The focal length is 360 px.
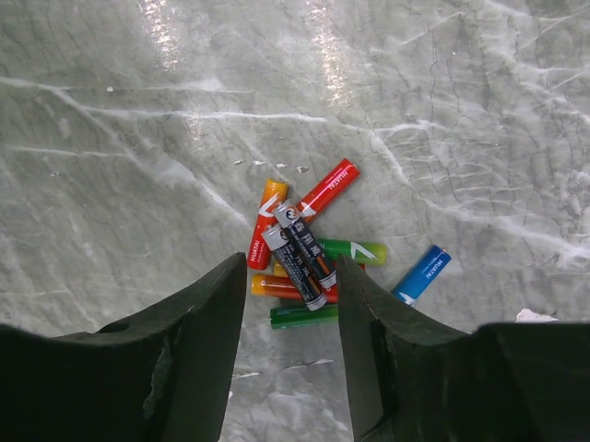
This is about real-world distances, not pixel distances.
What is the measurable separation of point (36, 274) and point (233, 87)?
0.141m

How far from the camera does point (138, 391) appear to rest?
0.057 m

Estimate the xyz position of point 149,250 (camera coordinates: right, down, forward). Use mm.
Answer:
(-76, 16, 181)

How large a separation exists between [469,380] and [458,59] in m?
0.156

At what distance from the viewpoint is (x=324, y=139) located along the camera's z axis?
6.53 inches

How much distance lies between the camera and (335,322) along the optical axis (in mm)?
185

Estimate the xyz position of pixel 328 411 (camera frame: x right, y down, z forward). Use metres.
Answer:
(0.015, 0.105, 0.197)

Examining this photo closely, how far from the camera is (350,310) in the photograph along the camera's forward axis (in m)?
0.100

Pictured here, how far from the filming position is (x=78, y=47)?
0.161 meters

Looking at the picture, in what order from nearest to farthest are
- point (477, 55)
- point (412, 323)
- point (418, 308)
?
point (412, 323) → point (477, 55) → point (418, 308)

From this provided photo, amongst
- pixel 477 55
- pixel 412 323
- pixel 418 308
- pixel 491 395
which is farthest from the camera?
pixel 418 308

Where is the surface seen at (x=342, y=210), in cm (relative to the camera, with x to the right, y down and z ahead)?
(1.9, -0.4, 17.3)

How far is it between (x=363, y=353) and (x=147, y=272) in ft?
0.458

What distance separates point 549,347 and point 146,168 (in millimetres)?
174

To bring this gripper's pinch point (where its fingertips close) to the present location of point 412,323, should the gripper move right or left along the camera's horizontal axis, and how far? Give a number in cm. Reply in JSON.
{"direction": "right", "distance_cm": 2.9}

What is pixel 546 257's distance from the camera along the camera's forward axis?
6.85 inches

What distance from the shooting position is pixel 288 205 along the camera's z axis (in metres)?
0.159

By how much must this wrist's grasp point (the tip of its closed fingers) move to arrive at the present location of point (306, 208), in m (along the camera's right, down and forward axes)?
(0.007, -0.023, 0.014)

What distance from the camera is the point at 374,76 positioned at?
6.27 inches

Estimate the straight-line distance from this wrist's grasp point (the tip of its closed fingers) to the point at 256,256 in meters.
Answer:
0.025

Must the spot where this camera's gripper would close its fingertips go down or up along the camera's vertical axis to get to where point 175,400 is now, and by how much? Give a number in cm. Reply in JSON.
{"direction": "down", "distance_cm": 1.7}

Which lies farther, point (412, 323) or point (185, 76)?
point (185, 76)

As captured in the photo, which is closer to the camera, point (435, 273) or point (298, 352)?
point (435, 273)

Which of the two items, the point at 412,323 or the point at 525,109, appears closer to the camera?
the point at 412,323

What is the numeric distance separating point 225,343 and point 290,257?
2.15 inches

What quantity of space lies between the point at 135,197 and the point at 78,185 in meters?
0.029

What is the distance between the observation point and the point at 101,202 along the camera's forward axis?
0.176m
